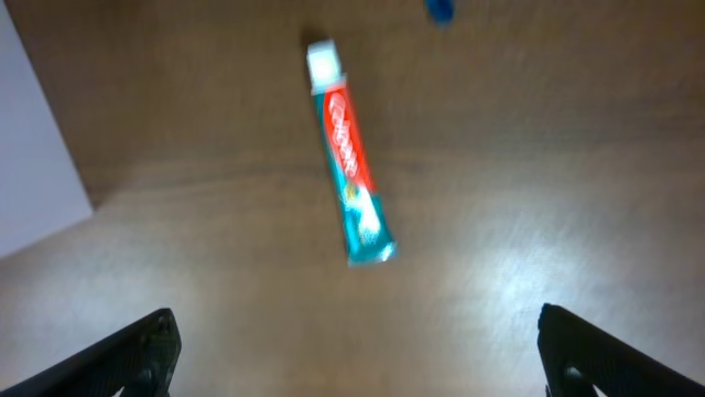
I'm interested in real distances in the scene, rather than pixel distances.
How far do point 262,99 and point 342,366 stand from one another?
22.5 centimetres

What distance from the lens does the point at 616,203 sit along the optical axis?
23.3cm

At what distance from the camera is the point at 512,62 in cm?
21.2

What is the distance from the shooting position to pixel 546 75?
213mm

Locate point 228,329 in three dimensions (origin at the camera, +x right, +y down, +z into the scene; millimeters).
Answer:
(-103, 112, 303)

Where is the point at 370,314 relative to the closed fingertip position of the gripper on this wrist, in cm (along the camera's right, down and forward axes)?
(1.7, 5.8, 18.7)

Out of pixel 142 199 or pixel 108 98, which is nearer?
pixel 108 98

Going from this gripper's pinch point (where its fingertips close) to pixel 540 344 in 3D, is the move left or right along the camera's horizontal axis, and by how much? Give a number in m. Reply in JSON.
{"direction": "right", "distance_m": 0.047}

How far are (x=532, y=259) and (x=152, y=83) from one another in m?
0.290

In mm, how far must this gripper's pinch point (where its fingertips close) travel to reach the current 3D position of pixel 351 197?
143

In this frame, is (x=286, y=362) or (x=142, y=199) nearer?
(x=142, y=199)

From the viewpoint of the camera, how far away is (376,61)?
22.0cm

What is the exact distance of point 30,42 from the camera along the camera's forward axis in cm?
24.0

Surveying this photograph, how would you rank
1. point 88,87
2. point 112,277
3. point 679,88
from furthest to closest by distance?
point 112,277 → point 88,87 → point 679,88

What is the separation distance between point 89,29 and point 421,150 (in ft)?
0.761

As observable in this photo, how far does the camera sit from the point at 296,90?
0.759ft

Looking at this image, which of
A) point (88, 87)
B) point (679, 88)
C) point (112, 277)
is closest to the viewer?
point (679, 88)

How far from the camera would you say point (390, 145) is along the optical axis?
237 mm

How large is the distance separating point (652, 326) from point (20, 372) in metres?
0.557

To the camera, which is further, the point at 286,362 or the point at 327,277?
the point at 286,362

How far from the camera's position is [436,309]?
0.274 m

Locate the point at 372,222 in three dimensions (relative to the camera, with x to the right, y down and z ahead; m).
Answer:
(0.016, 0.017, 0.243)

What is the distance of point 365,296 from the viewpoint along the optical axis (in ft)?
0.910

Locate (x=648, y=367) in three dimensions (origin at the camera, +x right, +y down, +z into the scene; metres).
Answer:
(0.052, 0.030, 0.062)

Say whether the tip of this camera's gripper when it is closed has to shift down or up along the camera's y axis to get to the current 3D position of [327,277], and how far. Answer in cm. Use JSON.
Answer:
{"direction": "down", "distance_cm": 2.7}

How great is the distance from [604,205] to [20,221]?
14.83 inches

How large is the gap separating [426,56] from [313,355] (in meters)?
0.248
